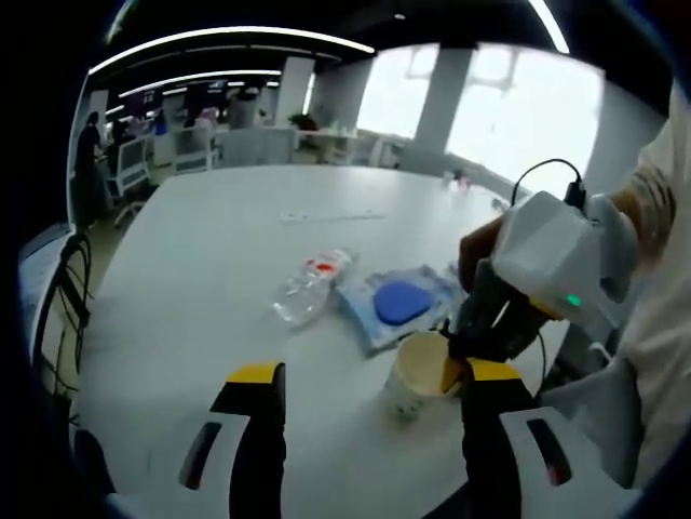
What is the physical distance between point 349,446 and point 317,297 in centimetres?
19.1

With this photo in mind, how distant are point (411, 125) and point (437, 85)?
2.574ft

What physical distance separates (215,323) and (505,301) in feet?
1.080

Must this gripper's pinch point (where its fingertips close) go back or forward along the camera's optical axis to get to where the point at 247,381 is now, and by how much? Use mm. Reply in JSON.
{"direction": "back", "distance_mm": 46}

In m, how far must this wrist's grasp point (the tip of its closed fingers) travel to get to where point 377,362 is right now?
0.164

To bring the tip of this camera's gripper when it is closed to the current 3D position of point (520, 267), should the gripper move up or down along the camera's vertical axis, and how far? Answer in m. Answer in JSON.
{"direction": "up", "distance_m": 0.050}

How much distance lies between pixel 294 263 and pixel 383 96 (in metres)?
4.152

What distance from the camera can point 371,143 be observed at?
2.846 metres

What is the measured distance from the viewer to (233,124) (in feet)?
6.104

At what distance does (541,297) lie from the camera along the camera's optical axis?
0.290 feet

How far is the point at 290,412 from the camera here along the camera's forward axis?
0.637ft

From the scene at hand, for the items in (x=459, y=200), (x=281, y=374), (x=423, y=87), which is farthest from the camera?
(x=423, y=87)

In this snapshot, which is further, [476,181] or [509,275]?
[476,181]

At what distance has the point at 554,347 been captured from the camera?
0.342 meters

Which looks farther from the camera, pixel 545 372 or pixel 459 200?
pixel 459 200

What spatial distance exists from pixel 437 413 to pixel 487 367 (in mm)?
182

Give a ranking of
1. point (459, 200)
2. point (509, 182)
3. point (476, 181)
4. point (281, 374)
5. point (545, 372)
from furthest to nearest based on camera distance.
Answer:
1. point (476, 181)
2. point (509, 182)
3. point (459, 200)
4. point (545, 372)
5. point (281, 374)

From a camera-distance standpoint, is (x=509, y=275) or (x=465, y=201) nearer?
(x=509, y=275)

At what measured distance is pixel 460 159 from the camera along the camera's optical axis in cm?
245.7

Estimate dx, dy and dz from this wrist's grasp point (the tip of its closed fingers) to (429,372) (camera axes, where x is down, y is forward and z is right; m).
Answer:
(0.046, 0.064, 0.059)

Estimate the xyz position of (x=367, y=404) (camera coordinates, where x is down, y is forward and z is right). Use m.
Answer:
(0.153, 0.221, 0.001)

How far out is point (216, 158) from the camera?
1.891 metres

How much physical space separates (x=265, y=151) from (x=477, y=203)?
126.6cm

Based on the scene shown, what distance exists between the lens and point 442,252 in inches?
21.81

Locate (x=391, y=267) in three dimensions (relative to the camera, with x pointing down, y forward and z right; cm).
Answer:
(0.2, 45.1, 4.8)

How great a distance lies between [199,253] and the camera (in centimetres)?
35.2

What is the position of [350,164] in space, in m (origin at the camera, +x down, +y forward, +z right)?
(-1.291, 2.712, -0.212)
